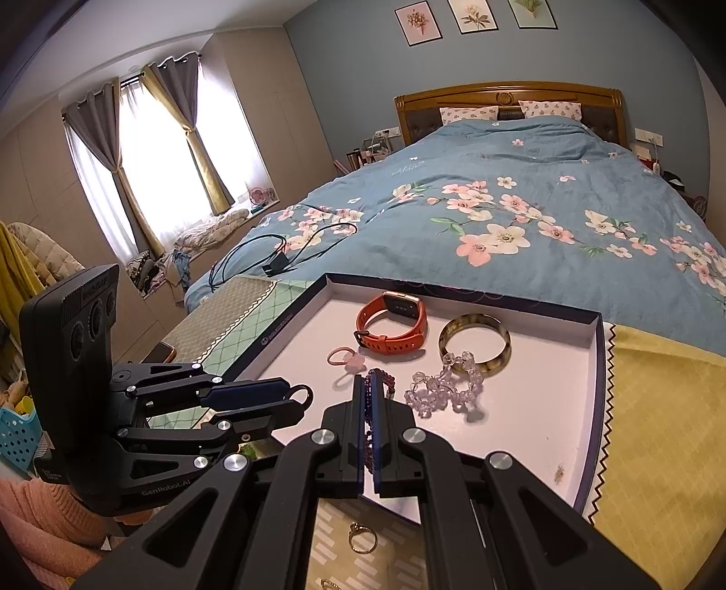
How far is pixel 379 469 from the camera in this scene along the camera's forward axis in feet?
0.232

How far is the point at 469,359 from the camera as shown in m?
0.198

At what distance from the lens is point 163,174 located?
1.699 metres

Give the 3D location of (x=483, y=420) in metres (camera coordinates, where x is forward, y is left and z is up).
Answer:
(0.172, -0.083, -0.074)

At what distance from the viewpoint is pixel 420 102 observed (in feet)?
5.571

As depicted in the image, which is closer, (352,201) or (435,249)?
(435,249)

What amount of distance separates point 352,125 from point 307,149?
0.507m

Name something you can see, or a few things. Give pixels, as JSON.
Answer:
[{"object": "gold ring", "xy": [361, 537]}]

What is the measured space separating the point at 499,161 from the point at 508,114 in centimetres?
104.6

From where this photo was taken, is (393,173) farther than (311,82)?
No

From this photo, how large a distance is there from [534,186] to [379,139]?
199.1 centimetres

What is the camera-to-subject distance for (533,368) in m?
0.187

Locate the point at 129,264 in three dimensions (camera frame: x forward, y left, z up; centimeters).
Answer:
(151.9, 176.6, 37.7)

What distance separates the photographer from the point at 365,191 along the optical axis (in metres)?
1.057

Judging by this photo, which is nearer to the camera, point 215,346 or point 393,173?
point 215,346

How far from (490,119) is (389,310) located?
1893 mm

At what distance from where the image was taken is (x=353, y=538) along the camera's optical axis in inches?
5.30

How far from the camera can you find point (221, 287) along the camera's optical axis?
493mm
